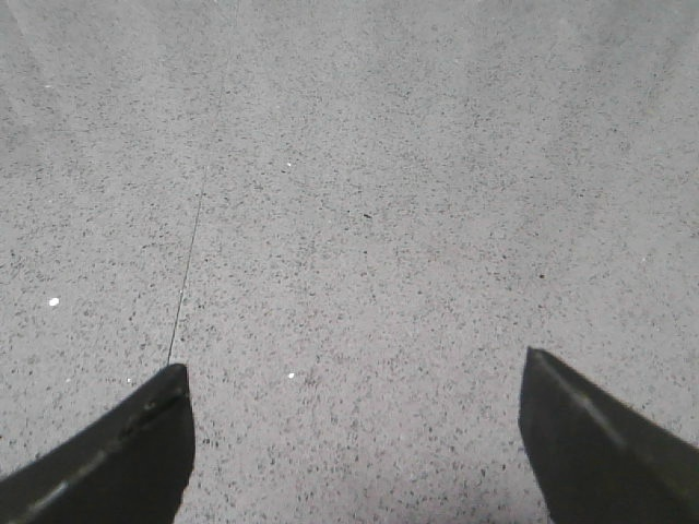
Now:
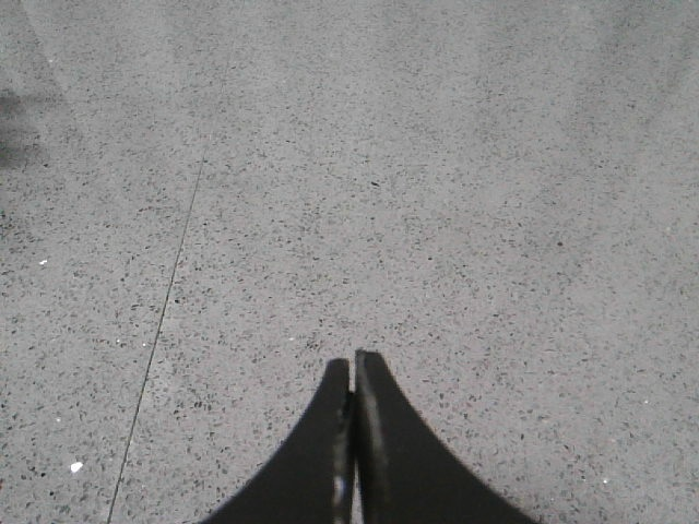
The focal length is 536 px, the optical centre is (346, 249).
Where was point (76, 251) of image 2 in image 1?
[85, 290]
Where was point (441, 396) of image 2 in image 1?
[430, 430]
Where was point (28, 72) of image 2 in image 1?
[26, 99]
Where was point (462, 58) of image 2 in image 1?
[451, 79]
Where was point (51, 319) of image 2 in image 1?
[65, 359]
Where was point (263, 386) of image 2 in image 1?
[266, 423]
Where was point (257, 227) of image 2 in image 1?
[255, 262]
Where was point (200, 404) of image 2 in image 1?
[208, 441]
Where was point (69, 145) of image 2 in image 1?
[71, 179]
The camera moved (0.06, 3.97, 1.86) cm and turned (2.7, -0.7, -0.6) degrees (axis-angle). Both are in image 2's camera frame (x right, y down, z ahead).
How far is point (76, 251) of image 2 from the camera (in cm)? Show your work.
Same point in image 1: (85, 290)
Lens distortion: small
With the camera's turn undone = (85, 290) rotated by (-2.7, 0.7, 0.6) degrees = (91, 312)
Shift in y = 312 - 251 = 61 px
Pixels from centre = 312 - 249 = 63 px
Depth = (focal length * move down - pixels from centre * move ahead) / shift = (536 * 3.97 - 63 * 1.86) / 61 = (2127.92 - 117.18) / 61 = 2010.74 / 61 = 33.0 cm
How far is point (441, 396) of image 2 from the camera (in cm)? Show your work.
Same point in image 1: (430, 430)
Lens distortion: small
With the camera's turn undone = (430, 430) rotated by (-2.7, 0.7, 0.6) degrees = (436, 460)
Shift in y = 460 - 396 = 64 px
Pixels from centre = 460 - 249 = 211 px
Depth = (focal length * move down - pixels from centre * move ahead) / shift = (536 * 3.97 - 211 * 1.86) / 64 = (2127.92 - 392.46) / 64 = 1735.46 / 64 = 27.1 cm
